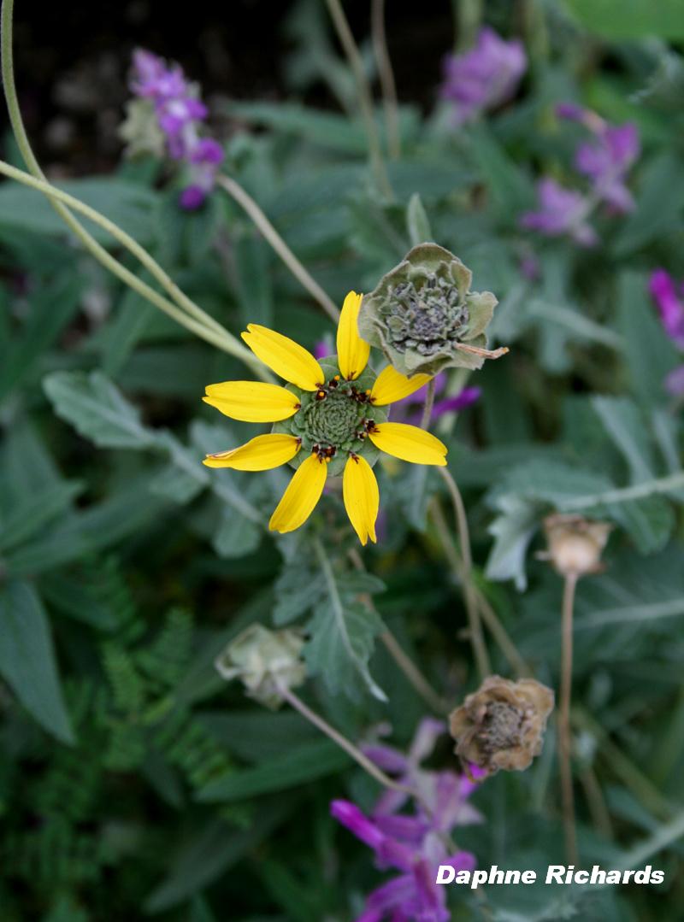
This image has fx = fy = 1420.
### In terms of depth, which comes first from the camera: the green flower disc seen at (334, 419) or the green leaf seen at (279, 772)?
the green flower disc

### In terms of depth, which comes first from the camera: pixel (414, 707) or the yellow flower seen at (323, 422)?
the yellow flower seen at (323, 422)

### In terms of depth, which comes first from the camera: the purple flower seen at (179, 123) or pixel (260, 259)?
the purple flower seen at (179, 123)

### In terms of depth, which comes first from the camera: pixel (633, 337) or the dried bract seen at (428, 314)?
the dried bract seen at (428, 314)

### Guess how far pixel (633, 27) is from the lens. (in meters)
0.420 m

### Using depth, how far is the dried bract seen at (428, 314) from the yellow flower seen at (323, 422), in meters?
0.029 m

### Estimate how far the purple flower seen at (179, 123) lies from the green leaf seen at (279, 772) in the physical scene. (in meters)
0.161 m

